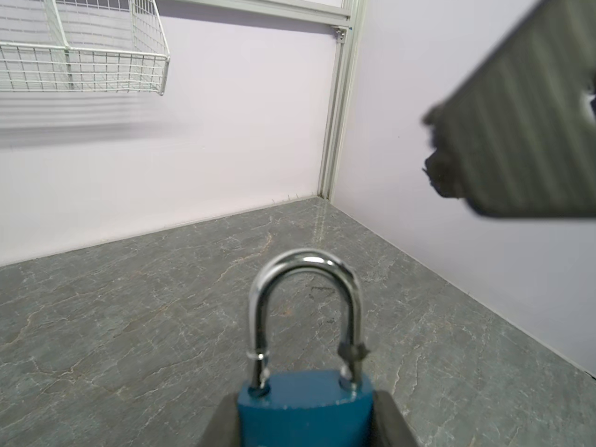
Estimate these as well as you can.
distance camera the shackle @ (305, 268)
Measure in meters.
I'd estimate 0.086 meters.

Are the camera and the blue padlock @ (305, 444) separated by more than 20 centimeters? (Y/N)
N

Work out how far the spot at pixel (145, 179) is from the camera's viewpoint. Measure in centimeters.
The depth is 61.3 centimeters.

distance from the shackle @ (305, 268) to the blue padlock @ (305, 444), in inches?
About 1.7 inches.

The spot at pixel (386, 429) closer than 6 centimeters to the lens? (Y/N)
N

